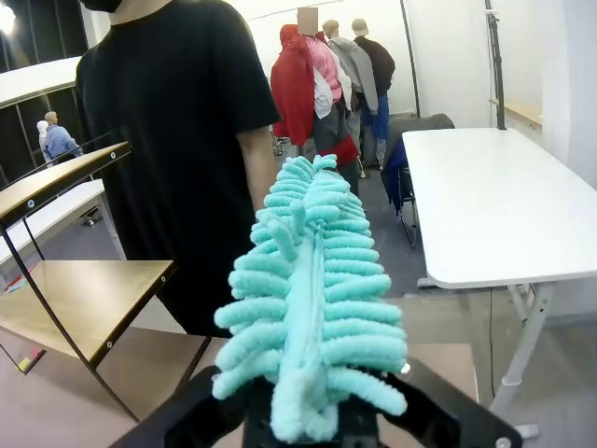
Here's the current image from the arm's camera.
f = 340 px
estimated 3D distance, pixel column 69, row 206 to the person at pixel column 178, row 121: 1.57 m
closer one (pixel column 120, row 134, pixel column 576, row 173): pixel column 120, row 134
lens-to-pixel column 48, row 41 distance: 4.71 m
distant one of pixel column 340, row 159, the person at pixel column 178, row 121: pixel column 340, row 159
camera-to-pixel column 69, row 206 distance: 1.66 m
